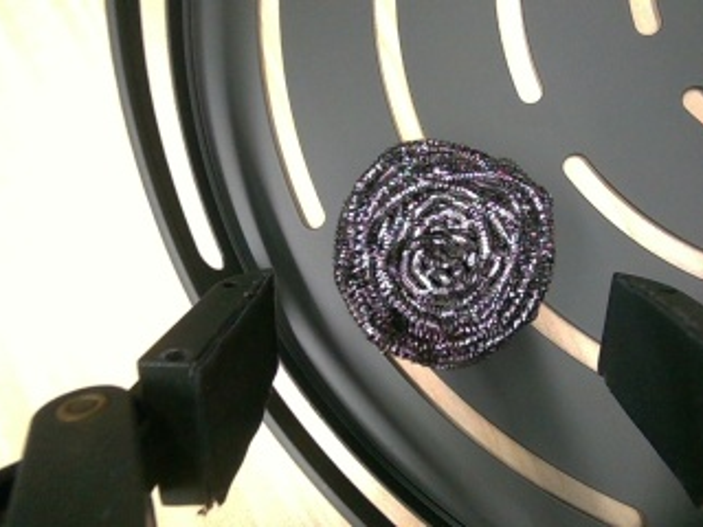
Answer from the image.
Please give distance of the dark slotted tray at pixel (x=699, y=66) from the steel scourer at pixel (x=444, y=264).
A: 2.6 inches B: 1.0 inches C: 1.6 inches D: 4.2 inches
Answer:
D: 4.2 inches
I'm about to grab the steel scourer. How wide is it?
A: 2.1 inches B: 1.1 inches
Answer:
A: 2.1 inches
What's the depth to the steel scourer?
A: 0.7 inches B: 1.3 inches C: 2.4 inches D: 4.5 inches
Answer:
D: 4.5 inches
Report the depth value at the dark slotted tray.
A: 8.5 inches B: 5.7 inches
Answer:
B: 5.7 inches
